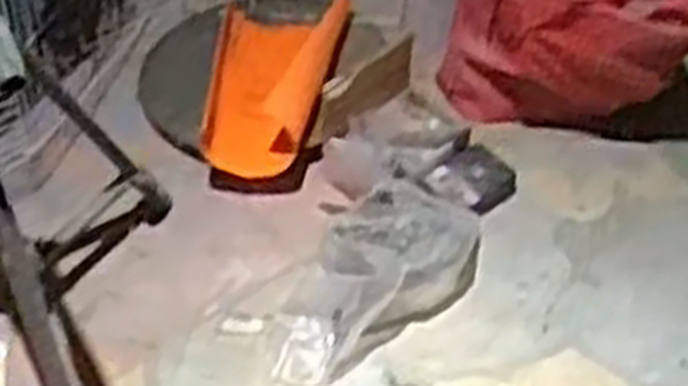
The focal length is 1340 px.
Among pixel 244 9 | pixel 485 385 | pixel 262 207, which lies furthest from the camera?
pixel 244 9

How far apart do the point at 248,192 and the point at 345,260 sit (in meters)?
0.183

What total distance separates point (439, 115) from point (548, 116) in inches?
5.37

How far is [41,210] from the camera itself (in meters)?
1.454

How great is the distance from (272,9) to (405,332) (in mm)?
491

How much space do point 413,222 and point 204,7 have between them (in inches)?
17.81

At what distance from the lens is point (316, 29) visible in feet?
4.983

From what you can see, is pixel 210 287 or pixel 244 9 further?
pixel 244 9

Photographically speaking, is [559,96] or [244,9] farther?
[244,9]

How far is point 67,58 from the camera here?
149.5 cm

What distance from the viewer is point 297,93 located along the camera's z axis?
1.435m

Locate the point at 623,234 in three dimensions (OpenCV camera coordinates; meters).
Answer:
(0.295, 0.044, 1.405)

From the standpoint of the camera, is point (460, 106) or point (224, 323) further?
point (460, 106)

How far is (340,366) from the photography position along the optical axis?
1279mm

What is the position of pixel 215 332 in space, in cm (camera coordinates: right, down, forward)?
(-12.6, 13.7, 132.4)

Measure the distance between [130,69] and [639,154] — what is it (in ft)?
1.910

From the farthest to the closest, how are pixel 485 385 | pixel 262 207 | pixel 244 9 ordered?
pixel 244 9 > pixel 262 207 > pixel 485 385

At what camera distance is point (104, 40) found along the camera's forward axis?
152.9 cm

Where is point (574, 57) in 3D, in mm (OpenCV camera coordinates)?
(234, -138, 1363)

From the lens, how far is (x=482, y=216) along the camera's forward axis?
139.1 cm

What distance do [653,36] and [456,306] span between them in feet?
1.089

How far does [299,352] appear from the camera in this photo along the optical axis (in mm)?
1297

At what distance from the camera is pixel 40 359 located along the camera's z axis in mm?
1264
